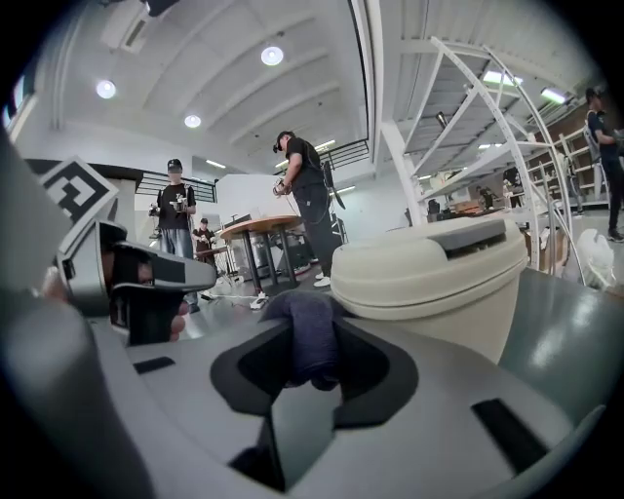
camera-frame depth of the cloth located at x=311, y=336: 0.3 ft
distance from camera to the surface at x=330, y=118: 17.6 ft
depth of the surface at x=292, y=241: 7.6 ft
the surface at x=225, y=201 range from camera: 15.7 ft
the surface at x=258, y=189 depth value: 14.1 ft
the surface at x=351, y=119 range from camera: 17.5 ft
